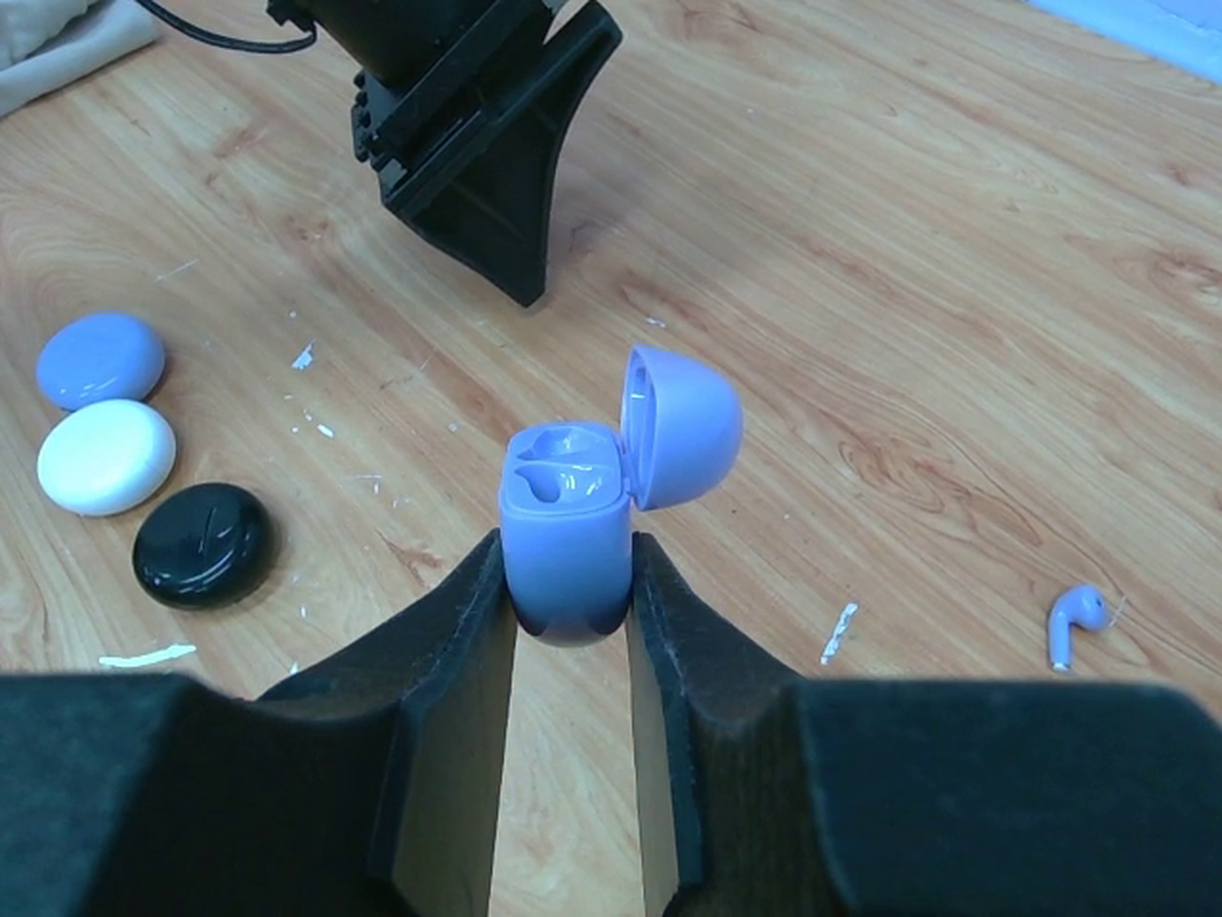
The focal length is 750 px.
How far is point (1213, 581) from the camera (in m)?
0.272
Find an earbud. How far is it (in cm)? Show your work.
Position in the image: (1079, 606)
Endpoints: (1048, 650), (1101, 592)
Apparent size = sqrt((1101 - 1048)^2 + (650 - 592)^2) = 79 px
True size: about 2.8 cm
Depth = focal length * true size / apparent size = 750 * 2.8 / 79 = 26.6 cm
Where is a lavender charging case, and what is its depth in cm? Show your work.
Position in the image: (575, 478)
Endpoints: (514, 603), (690, 358)
Apparent size = sqrt((690 - 514)^2 + (603 - 358)^2) = 302 px
True size: about 4.7 cm
Depth = focal length * true size / apparent size = 750 * 4.7 / 302 = 11.7 cm
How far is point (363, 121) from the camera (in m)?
0.271
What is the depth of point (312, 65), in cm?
44.6
